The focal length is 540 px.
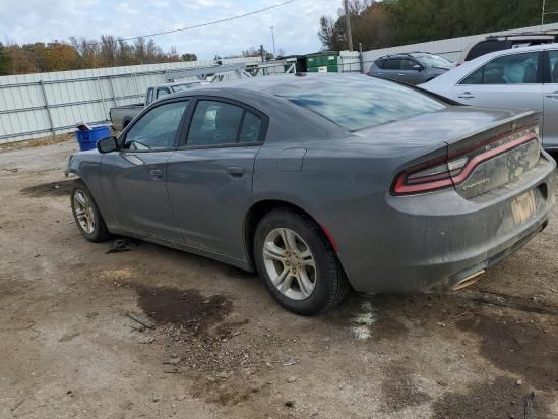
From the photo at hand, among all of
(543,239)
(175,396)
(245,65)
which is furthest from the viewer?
(245,65)

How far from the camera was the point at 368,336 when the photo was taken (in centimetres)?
327

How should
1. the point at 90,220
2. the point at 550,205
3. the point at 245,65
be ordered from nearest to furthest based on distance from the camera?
the point at 550,205 → the point at 90,220 → the point at 245,65

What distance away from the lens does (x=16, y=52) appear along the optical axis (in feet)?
208

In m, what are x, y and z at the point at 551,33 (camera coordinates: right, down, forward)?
(4.96, -3.21, 9.66)

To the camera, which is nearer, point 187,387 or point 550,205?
point 187,387

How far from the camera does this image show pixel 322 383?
2.86m

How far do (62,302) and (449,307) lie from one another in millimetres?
2939

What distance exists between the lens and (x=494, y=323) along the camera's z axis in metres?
3.23

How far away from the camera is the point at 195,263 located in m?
4.79

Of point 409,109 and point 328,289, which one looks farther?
point 409,109

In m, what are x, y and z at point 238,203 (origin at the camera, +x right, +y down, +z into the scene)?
(-0.27, -0.04, 3.65)

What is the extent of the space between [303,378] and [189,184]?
5.68 ft

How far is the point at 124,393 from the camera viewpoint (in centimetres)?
298

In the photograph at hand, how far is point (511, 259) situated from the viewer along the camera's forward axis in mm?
4103

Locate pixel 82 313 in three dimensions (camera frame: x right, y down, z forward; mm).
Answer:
(-1455, 772, 4079)

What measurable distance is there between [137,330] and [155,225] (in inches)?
43.6

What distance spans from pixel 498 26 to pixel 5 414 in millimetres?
60101

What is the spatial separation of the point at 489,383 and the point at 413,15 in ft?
229

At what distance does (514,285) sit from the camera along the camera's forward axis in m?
3.68

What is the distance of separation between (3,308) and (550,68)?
6.38 meters

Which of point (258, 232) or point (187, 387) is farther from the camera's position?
point (258, 232)

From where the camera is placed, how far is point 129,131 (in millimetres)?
4907
